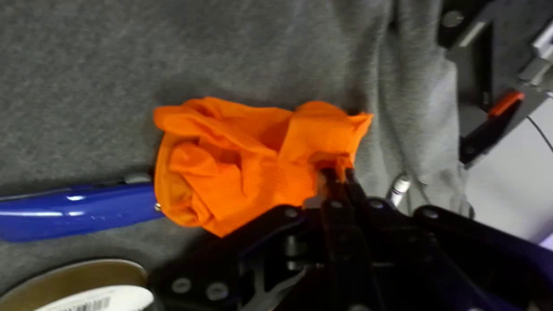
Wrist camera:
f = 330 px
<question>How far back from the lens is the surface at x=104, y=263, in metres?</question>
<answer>Roughly 0.21 metres</answer>
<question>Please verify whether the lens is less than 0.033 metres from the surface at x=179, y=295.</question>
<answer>No</answer>
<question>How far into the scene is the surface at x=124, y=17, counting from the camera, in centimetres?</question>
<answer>Roughly 12 centimetres</answer>
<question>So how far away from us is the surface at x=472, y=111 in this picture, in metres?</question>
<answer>Roughly 0.36 metres</answer>
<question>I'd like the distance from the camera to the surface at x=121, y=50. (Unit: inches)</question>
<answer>Roughly 5 inches</answer>
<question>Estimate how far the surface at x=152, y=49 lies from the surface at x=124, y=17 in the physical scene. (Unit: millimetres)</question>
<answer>Roughly 16 millimetres</answer>
